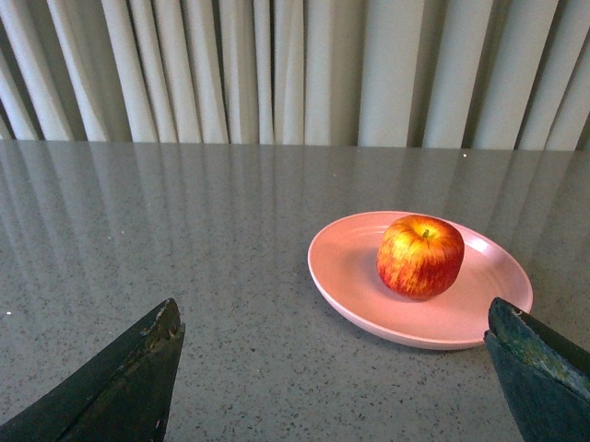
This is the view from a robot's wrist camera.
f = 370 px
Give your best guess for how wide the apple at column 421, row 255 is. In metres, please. 0.067 metres
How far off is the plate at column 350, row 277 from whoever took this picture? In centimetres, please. 35.2 centimetres
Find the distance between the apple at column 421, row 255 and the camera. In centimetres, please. 29.1 centimetres
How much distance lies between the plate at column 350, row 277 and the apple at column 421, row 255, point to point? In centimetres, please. 8.2 centimetres
